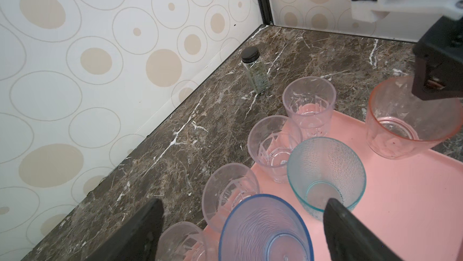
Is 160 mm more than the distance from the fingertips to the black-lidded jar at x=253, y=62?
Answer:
No.
